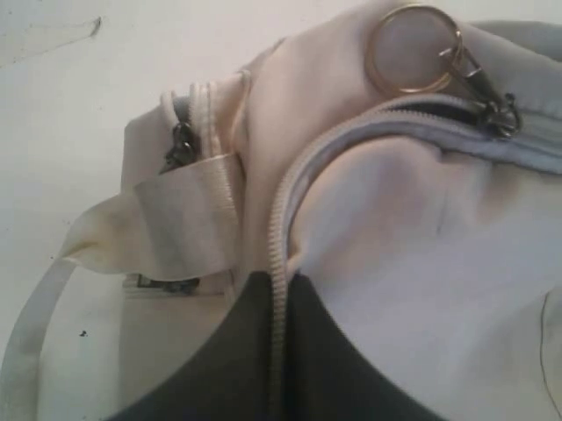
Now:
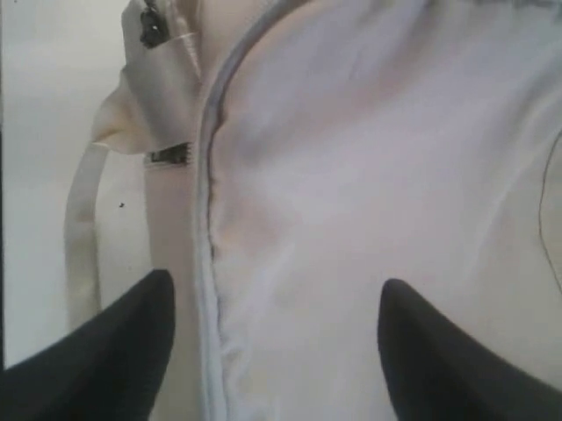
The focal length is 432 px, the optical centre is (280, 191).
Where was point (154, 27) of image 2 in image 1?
[186, 144]
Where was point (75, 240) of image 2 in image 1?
[17, 376]
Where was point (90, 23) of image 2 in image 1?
[75, 126]
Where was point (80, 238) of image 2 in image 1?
[24, 373]
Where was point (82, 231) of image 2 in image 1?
[27, 365]
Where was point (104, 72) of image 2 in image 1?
[83, 177]
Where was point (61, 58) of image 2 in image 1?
[36, 159]
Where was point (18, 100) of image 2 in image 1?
out of view
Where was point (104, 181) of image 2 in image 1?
[64, 302]
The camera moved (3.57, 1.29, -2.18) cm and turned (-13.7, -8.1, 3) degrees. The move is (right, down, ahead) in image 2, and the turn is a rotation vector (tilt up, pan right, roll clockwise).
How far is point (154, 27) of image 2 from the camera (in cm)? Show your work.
Match in image 1: (186, 144)
Lens distortion: small
Corrected for the turn = (186, 144) rotated by (13.7, 8.1, -3) degrees = (240, 40)
Parallax in x = 240 - 154 = 86 px
Pixels from centre = 240 - 280 = -40 px
Depth = (focal length * move right - pixels from centre * move ahead) / parallax = (432 * 3.57 - (-40) * (-2.18)) / 86 = (1542.24 - 87.2) / 86 = 1455.04 / 86 = 16.9 cm
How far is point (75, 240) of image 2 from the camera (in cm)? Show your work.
Match in image 1: (17, 376)
Lens distortion: small
Corrected for the turn = (17, 376) rotated by (13.7, 8.1, -3) degrees = (115, 265)
Parallax in x = 115 - 75 = 40 px
Pixels from centre = 115 - 280 = -165 px
Depth = (focal length * move right - pixels from centre * move ahead) / parallax = (432 * 3.57 - (-165) * (-2.18)) / 40 = (1542.24 - 359.7) / 40 = 1182.54 / 40 = 29.6 cm
